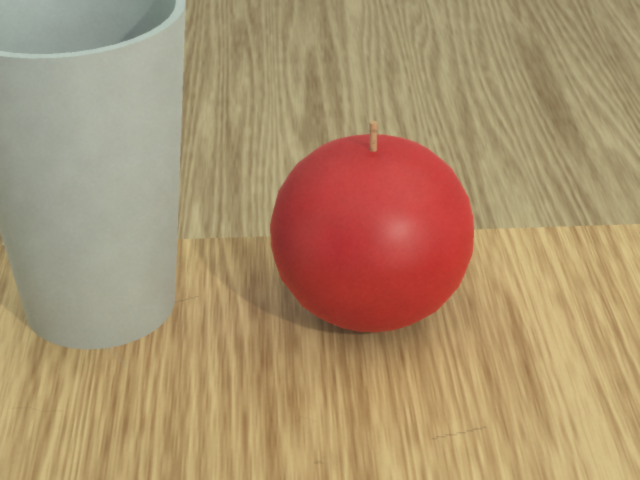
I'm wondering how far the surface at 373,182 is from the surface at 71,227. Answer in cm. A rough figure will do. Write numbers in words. Ten centimetres
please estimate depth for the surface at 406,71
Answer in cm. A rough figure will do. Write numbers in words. Two hundred fifty-one centimetres
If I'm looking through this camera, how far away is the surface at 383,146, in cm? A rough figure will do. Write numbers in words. Forty-two centimetres
